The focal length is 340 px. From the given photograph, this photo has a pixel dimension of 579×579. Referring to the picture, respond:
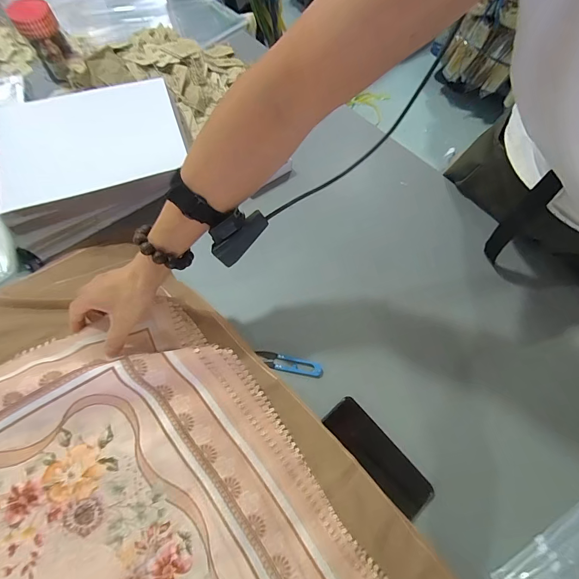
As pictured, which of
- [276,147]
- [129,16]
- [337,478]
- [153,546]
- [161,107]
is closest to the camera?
[276,147]

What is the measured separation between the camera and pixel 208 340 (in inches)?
20.01

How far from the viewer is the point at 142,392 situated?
434 mm

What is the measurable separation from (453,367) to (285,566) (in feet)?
1.15

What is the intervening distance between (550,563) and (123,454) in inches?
21.44

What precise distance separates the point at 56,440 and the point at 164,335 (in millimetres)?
168

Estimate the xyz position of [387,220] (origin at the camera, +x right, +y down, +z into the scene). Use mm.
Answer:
(209, -146, 706)

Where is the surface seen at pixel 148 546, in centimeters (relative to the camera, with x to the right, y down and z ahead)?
(-15.0, 27.5, 37.6)

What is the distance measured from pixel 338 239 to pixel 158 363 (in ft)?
1.43

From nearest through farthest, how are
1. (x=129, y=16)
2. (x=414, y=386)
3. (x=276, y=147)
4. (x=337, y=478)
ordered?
1. (x=276, y=147)
2. (x=337, y=478)
3. (x=414, y=386)
4. (x=129, y=16)

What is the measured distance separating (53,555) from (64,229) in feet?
1.50

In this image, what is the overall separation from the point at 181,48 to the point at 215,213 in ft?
1.78

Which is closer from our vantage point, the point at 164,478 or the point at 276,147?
the point at 276,147

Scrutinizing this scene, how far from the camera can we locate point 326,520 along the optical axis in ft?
1.29

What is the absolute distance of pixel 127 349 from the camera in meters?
0.46

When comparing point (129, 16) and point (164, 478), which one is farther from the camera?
point (129, 16)

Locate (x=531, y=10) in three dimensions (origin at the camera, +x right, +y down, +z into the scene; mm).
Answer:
(146, -168, 195)

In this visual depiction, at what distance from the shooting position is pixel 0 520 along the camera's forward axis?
1.272 ft

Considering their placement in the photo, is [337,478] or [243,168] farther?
[337,478]

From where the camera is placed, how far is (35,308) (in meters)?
0.49

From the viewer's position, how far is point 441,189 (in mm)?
673

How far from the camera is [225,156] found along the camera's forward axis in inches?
12.25

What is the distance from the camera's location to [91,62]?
673mm
